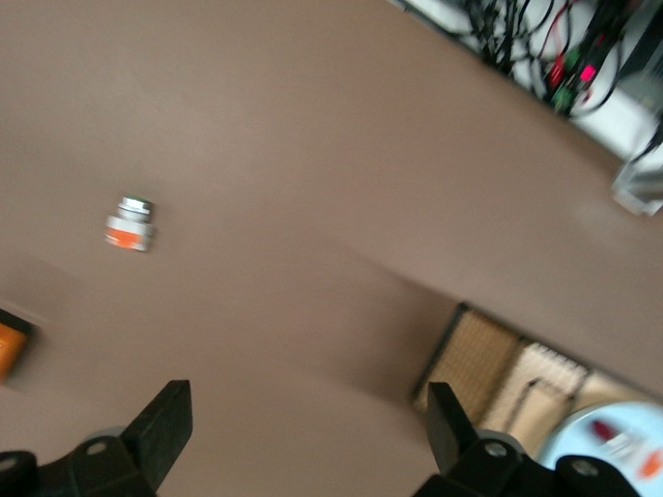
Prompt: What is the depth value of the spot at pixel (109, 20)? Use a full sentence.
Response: Along the camera's viewing axis, the spot at pixel (109, 20) is 19.2 in out.

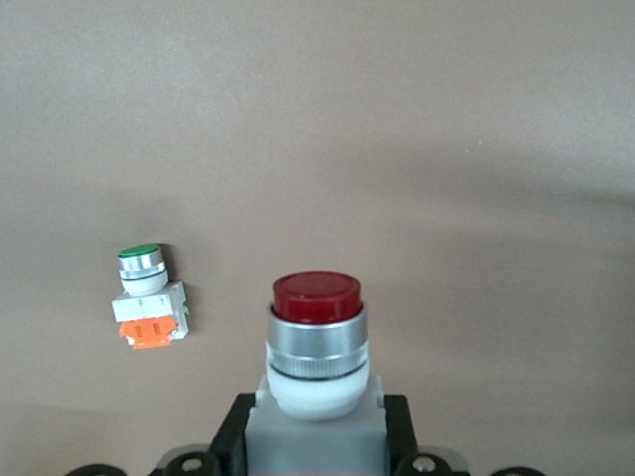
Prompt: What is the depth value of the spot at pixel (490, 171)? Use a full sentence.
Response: Along the camera's viewing axis, the spot at pixel (490, 171) is 12.9 in out.

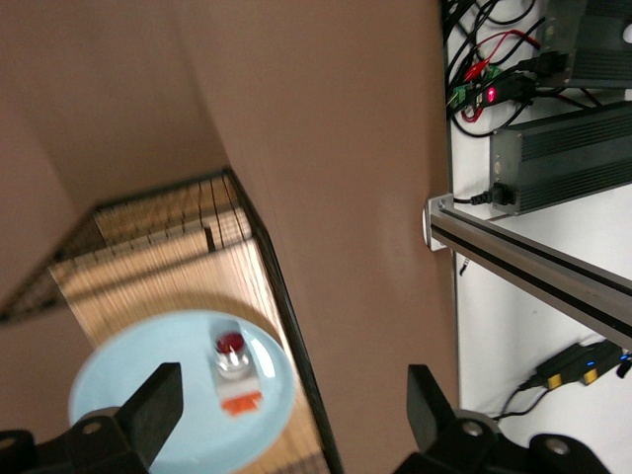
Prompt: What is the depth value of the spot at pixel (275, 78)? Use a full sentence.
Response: Along the camera's viewing axis, the spot at pixel (275, 78) is 17.0 in out.

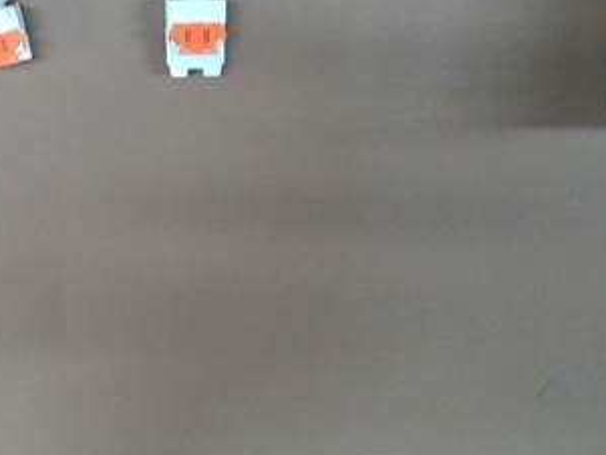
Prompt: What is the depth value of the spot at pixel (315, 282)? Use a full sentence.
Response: Along the camera's viewing axis, the spot at pixel (315, 282) is 23.4 in out.

